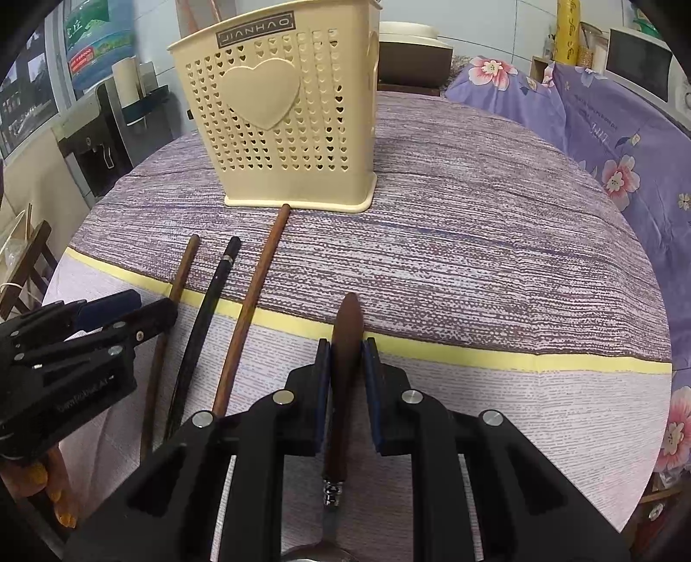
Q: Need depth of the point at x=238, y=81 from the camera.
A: 12 cm.
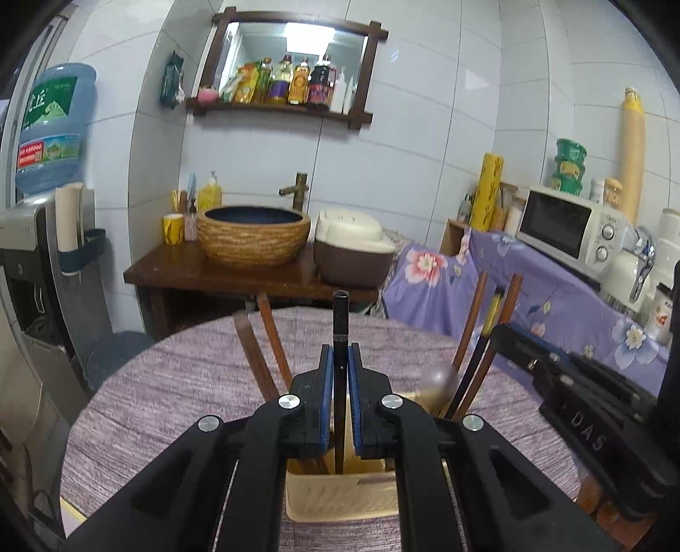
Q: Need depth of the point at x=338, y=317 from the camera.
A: 11 cm.
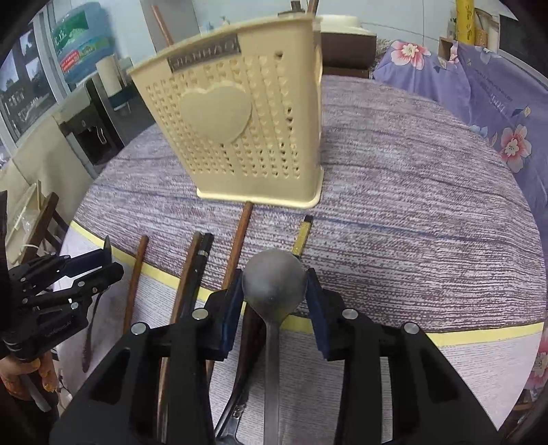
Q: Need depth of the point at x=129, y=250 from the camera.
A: 20 cm.
